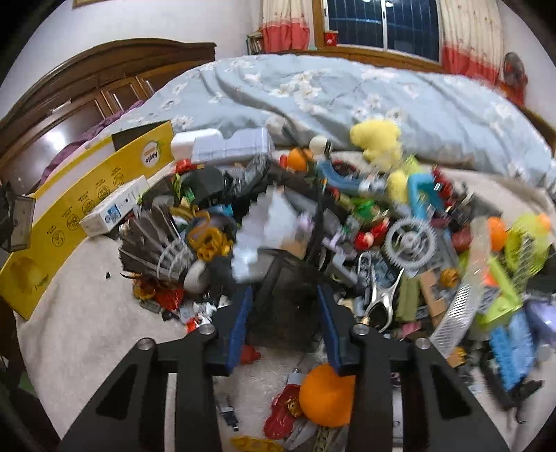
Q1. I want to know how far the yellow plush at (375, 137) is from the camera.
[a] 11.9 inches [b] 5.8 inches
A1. a

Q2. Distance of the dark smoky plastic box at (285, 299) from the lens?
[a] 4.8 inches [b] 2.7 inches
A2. a

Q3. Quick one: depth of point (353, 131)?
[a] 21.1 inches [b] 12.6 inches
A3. b

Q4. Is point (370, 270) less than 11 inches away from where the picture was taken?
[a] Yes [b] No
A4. a

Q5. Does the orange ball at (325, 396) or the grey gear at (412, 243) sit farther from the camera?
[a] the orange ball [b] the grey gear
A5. b

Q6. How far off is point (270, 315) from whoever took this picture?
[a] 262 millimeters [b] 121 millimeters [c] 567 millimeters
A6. b

